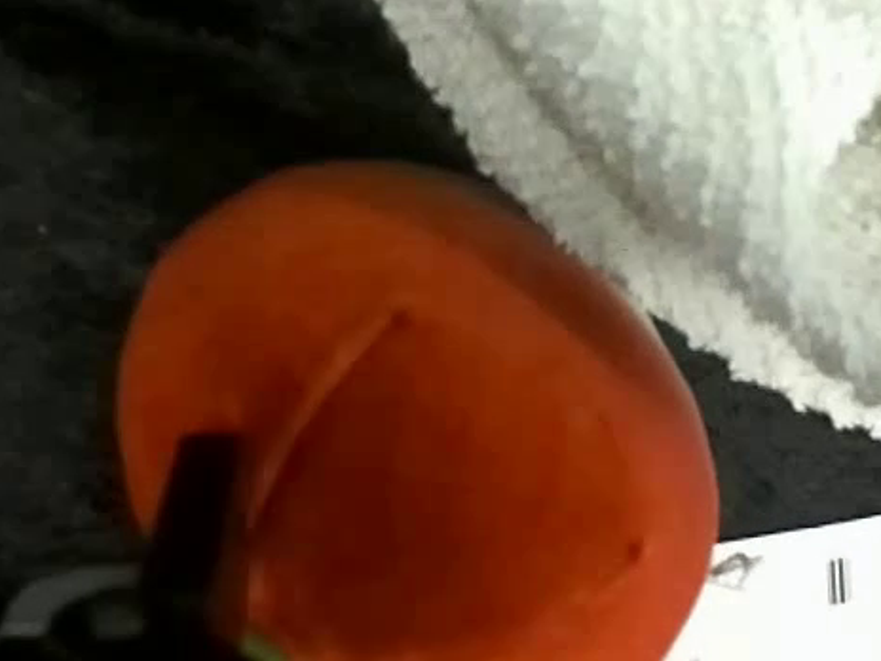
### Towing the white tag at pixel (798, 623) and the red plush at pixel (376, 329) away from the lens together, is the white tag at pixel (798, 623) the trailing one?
No

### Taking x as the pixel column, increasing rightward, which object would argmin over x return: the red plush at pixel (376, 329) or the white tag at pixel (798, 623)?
The red plush

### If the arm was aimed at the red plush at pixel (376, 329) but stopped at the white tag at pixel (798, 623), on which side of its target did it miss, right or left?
Right

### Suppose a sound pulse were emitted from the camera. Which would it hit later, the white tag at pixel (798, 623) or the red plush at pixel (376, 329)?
The white tag

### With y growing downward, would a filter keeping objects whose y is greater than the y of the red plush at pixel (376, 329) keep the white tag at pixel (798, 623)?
Yes

